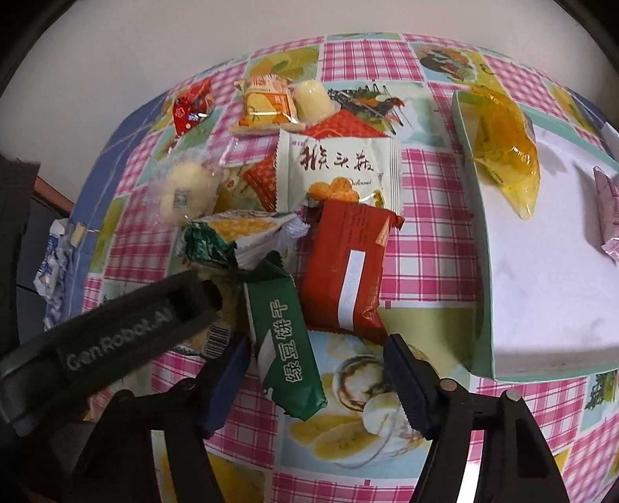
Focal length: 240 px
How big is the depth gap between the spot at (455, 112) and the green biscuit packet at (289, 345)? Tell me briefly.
Around 50 millimeters, I think.

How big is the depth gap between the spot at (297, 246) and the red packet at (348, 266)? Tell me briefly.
Around 38 millimeters, I think.

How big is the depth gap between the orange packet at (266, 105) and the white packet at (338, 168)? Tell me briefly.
Around 38 millimeters, I think.

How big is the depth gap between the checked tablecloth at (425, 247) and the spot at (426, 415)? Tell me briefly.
Around 83 millimeters, I think.

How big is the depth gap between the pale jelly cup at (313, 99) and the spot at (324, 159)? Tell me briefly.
Around 37 millimeters, I think.

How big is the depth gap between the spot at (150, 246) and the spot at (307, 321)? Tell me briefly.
Around 74 millimeters, I think.

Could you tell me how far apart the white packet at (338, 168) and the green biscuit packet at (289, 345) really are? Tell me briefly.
About 108 millimeters apart.

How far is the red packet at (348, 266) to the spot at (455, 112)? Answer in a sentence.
That's roughly 164 millimeters.

